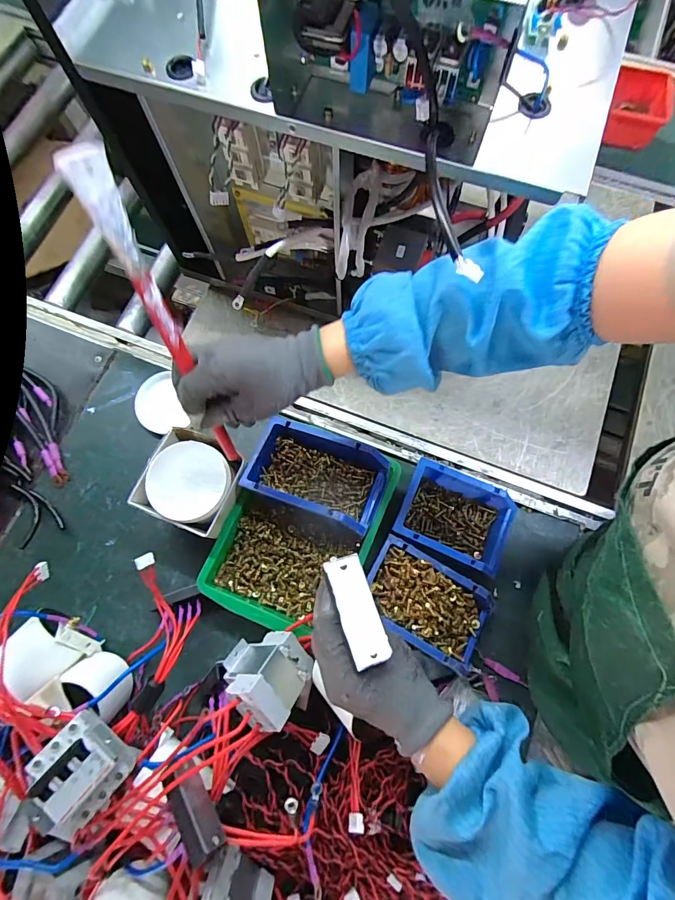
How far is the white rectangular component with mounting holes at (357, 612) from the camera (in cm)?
31.5
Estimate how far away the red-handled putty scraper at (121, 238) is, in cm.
32.3
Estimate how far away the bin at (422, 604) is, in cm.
49.1
